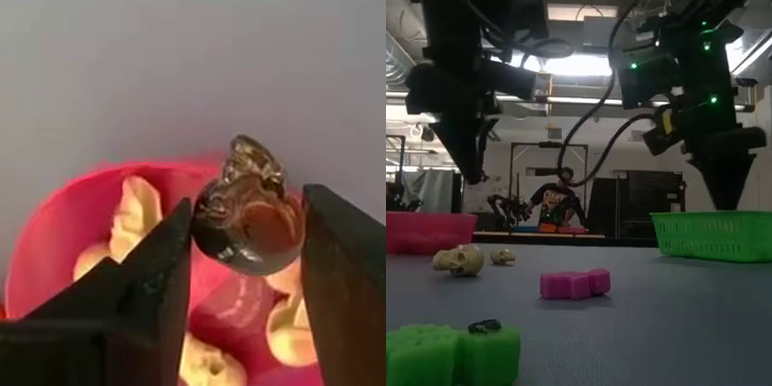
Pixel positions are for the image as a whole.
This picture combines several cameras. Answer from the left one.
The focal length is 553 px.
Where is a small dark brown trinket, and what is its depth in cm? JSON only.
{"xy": [249, 209], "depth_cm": 10.3}
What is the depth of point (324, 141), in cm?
18.4
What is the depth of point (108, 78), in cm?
20.5
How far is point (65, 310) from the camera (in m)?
0.063
